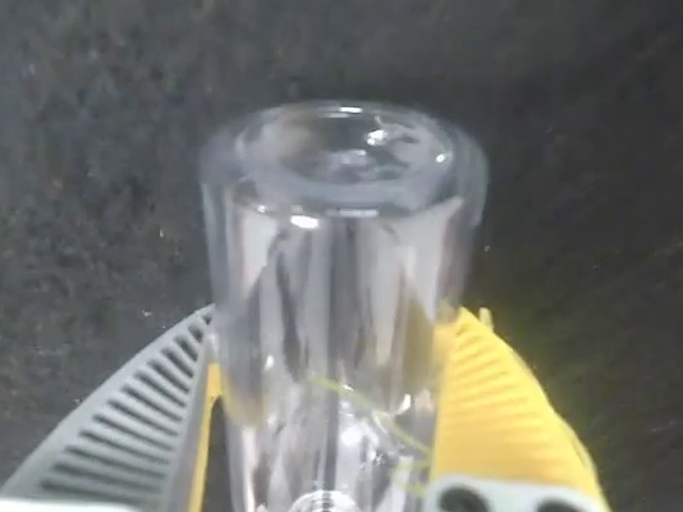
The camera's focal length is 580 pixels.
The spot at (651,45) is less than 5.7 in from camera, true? Yes.
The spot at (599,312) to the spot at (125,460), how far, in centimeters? 10.5
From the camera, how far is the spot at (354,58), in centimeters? 10.4
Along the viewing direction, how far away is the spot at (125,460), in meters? 0.101
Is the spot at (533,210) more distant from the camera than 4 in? Yes.
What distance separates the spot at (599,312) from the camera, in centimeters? 13.7
